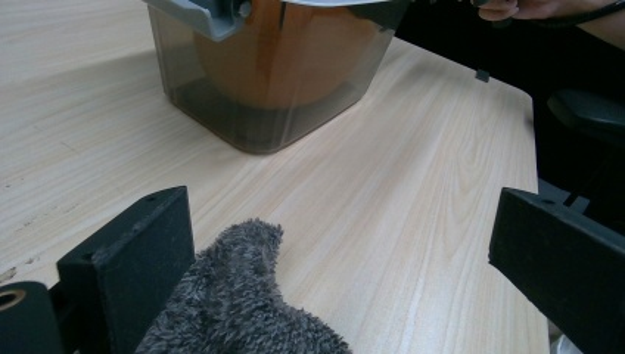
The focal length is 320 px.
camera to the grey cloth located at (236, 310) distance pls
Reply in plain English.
The grey cloth located at (236, 310) appears at a camera distance of 12.3 centimetres.

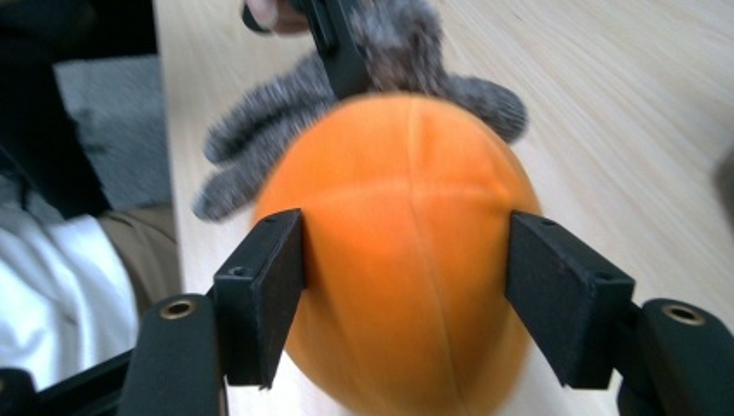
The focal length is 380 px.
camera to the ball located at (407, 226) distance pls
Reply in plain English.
The ball located at (407, 226) appears at a camera distance of 8.9 centimetres.

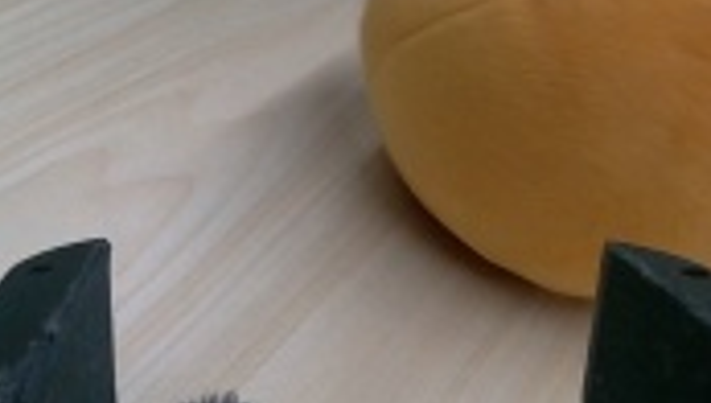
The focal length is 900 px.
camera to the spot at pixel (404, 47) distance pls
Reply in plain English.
The spot at pixel (404, 47) appears at a camera distance of 21.3 centimetres.

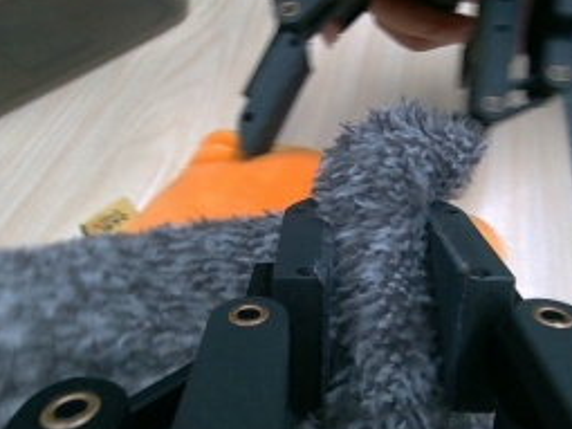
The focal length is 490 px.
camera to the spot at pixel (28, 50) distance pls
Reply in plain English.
The spot at pixel (28, 50) appears at a camera distance of 29.7 centimetres.

